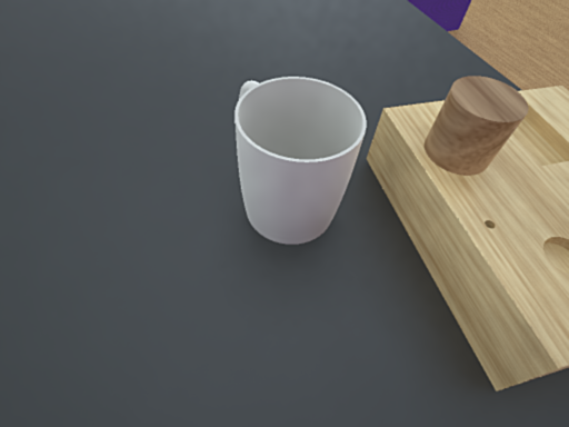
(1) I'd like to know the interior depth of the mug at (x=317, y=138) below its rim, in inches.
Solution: 3.5 in
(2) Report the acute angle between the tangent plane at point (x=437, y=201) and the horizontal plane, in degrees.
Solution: 90 degrees
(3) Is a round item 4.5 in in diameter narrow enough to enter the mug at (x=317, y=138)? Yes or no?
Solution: no
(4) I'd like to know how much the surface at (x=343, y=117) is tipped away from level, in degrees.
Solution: 90 degrees
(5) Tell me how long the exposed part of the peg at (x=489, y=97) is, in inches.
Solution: 1.8 in
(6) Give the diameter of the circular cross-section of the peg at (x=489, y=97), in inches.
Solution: 1.9 in
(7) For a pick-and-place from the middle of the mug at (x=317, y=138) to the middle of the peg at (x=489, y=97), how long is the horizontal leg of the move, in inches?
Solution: 4.7 in
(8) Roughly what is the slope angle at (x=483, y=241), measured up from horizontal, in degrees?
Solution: 0 degrees
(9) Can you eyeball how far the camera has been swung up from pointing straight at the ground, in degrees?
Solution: 37 degrees
